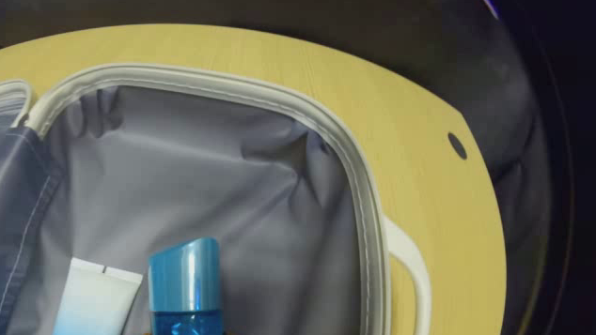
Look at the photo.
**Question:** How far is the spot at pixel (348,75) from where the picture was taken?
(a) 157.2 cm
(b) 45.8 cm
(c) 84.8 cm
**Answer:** b

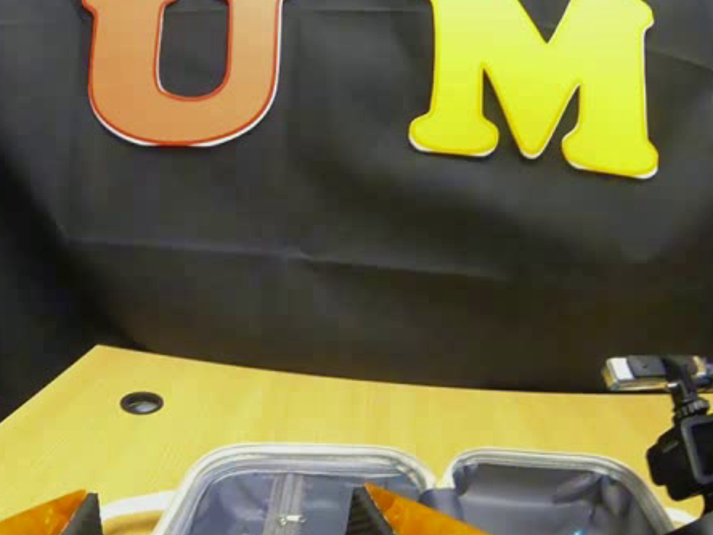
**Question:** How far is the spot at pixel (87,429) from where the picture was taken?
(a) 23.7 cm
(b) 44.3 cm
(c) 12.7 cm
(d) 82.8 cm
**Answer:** b

